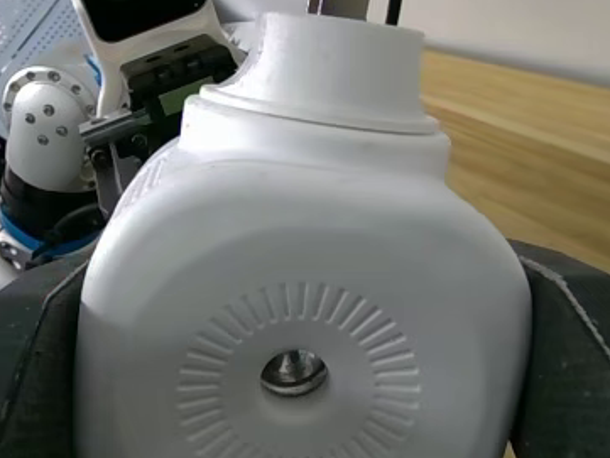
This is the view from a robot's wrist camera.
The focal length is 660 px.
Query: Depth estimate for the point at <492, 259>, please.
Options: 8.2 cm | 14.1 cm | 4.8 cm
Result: 8.2 cm
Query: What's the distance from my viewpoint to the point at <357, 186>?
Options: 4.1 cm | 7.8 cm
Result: 7.8 cm
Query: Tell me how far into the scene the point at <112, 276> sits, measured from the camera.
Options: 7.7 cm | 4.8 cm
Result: 7.7 cm
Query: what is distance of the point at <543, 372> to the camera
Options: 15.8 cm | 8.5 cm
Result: 8.5 cm
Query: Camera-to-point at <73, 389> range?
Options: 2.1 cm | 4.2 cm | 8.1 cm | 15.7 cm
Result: 8.1 cm
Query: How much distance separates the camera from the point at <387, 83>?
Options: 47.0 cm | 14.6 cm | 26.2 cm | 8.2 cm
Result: 8.2 cm
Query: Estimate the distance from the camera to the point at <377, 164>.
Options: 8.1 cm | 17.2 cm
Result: 8.1 cm
